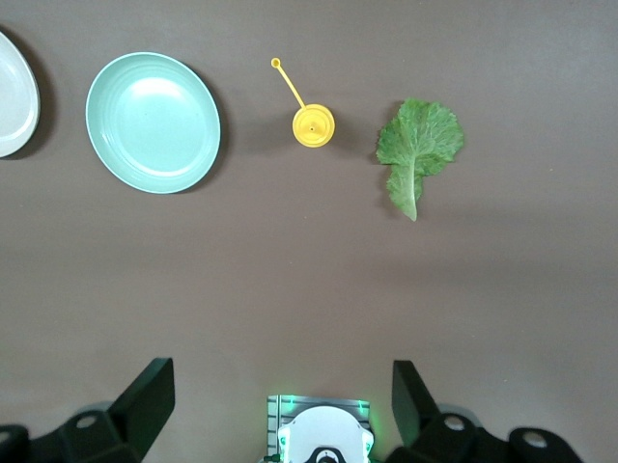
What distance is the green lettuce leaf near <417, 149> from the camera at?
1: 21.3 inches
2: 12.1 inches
1
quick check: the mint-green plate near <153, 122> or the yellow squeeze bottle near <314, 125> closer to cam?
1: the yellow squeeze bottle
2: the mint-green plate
1
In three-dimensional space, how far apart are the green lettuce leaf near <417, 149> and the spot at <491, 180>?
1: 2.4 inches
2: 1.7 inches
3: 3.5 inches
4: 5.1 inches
4
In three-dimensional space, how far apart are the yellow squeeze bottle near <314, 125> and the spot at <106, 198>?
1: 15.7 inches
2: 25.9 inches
1
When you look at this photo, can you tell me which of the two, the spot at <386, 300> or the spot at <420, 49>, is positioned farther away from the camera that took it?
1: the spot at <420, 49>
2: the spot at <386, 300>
2
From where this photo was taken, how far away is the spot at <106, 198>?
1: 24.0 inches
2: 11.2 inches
1
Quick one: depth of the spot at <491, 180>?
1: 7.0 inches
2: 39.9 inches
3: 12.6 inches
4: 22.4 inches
4
